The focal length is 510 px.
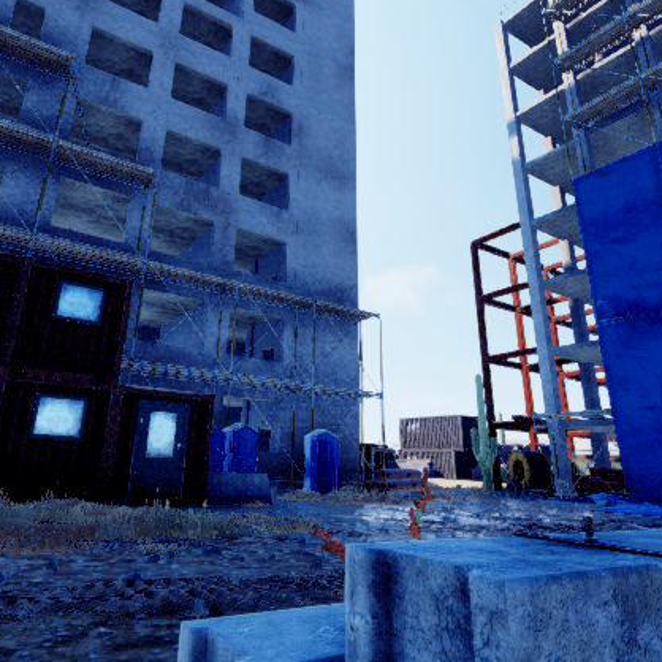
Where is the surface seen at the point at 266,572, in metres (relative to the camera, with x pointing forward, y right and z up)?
(5.14, -0.66, -2.32)

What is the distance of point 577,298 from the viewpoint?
33.2 meters

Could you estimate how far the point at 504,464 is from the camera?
127 feet

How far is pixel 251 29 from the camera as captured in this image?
2681 centimetres

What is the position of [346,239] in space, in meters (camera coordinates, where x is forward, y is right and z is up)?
(27.94, 0.68, 5.15)

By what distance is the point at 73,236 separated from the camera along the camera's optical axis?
19037mm

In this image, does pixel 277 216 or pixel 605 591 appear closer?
pixel 605 591

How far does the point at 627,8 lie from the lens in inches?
1128

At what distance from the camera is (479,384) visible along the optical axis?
99.5 feet

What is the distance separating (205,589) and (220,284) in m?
18.7

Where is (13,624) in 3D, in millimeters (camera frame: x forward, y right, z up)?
(3107, -1964, -1789)

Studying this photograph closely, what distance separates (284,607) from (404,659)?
2.71 meters

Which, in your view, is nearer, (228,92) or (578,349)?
(228,92)

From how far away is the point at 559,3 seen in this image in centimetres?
3063

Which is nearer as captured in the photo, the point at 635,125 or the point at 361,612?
the point at 361,612

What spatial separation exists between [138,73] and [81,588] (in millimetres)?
27335

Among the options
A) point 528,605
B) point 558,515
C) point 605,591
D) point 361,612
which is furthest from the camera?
point 558,515

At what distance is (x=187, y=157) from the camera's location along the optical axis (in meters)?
25.5

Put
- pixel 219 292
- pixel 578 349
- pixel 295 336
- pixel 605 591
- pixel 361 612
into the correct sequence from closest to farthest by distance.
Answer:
pixel 605 591 → pixel 361 612 → pixel 219 292 → pixel 295 336 → pixel 578 349

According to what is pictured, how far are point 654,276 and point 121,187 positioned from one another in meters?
24.1

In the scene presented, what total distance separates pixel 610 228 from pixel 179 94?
23.5 meters

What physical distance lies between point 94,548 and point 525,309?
34.5 metres

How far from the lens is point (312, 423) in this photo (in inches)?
873
